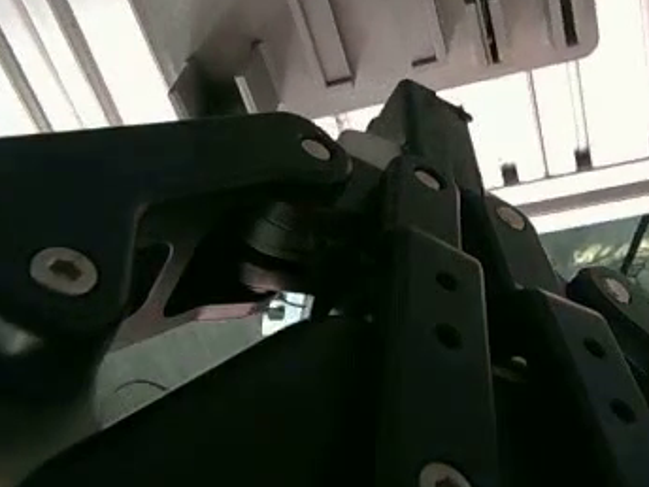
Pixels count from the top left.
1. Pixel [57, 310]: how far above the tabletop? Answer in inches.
11.7
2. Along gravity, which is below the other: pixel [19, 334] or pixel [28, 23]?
pixel [28, 23]
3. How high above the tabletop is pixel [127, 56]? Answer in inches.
0.0
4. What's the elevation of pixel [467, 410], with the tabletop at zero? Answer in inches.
11.7
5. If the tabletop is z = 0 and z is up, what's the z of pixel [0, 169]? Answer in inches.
11.1
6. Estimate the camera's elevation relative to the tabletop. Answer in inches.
13.8
